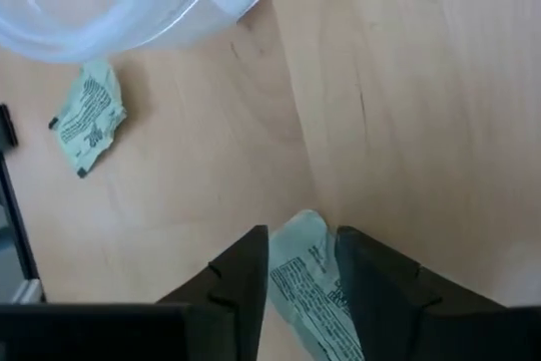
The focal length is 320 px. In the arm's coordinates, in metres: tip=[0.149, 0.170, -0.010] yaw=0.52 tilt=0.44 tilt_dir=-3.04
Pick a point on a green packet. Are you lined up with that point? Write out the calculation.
Green packet: at (307, 273)
Going straight down, the gripper lands at: (303, 237)
Error right in the image: about 0.004 m
Error up in the image: about -0.009 m
Image right, in the arm's axes = (cos(yaw), sin(yaw)) = (cos(0.52), sin(0.52)) = (0.868, 0.497)
Image up, in the arm's axes = (-sin(yaw), cos(yaw)) = (-0.497, 0.868)
Move = error right * image right + error up * image up = 0.004 * (0.868, 0.497) + (-0.009) * (-0.497, 0.868) = (0.008, -0.006) m
New position = tip + move = (0.149, 0.170) + (0.008, -0.006) = (0.157, 0.164) m
Length of the move = sqrt(0.008^2 + (-0.006)^2) = 0.010 m
Lined up (within 0.02 m)? 0.010 < 0.02, so yes
